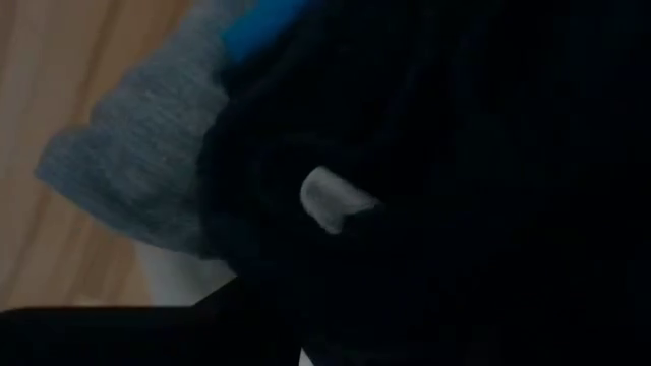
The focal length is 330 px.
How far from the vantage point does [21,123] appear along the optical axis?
0.148 m

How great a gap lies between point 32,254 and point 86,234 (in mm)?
32

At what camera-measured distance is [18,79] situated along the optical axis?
0.143m

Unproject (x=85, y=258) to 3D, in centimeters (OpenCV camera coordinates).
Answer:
(-12.3, 3.7, 16.5)

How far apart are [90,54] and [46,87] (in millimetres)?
26

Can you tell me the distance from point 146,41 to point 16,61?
0.058m

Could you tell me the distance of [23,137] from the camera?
0.150 m

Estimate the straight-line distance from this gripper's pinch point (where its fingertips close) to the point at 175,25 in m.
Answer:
0.117

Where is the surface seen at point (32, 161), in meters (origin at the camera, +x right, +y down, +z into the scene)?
(-0.138, -0.012, 0.152)

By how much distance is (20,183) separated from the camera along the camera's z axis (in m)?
0.155

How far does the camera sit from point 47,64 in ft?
0.464

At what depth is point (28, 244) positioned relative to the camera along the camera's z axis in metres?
0.163

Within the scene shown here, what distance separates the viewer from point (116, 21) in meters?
0.137

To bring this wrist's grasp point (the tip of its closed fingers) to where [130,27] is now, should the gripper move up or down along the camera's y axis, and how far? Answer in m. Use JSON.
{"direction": "up", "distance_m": 0.086}

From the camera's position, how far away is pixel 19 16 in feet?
0.448

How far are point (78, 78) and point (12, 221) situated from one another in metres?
0.081

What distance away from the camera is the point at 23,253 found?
6.48 inches

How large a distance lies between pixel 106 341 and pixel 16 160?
0.564 feet

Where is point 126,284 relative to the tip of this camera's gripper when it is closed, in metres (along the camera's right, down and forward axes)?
(-0.114, 0.032, 0.059)

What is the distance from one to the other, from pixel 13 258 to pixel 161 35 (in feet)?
0.450

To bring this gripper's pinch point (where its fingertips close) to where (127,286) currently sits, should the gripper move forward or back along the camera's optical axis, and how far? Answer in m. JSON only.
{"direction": "forward", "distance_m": 0.060}

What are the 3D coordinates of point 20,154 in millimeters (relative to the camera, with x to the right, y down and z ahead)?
(-143, -15, 152)
